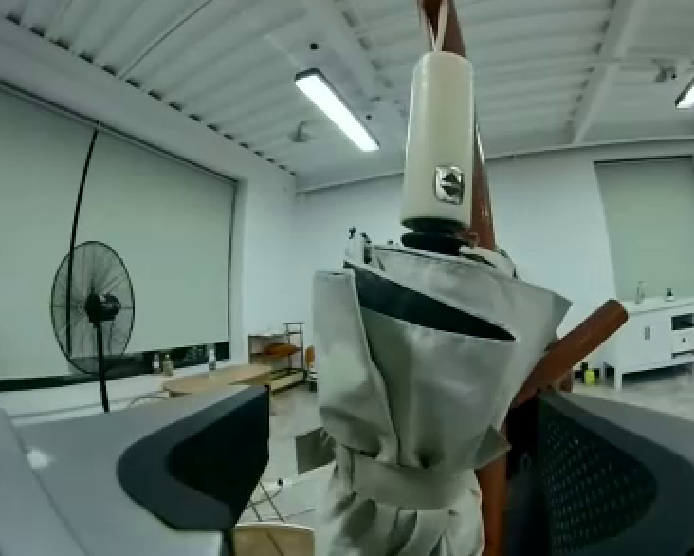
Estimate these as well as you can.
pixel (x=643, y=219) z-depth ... 7 feet
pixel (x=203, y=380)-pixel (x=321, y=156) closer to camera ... pixel (x=203, y=380)
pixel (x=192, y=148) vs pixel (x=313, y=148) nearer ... pixel (x=192, y=148)
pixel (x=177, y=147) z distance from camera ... 8 feet
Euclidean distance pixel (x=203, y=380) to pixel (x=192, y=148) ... 7 feet
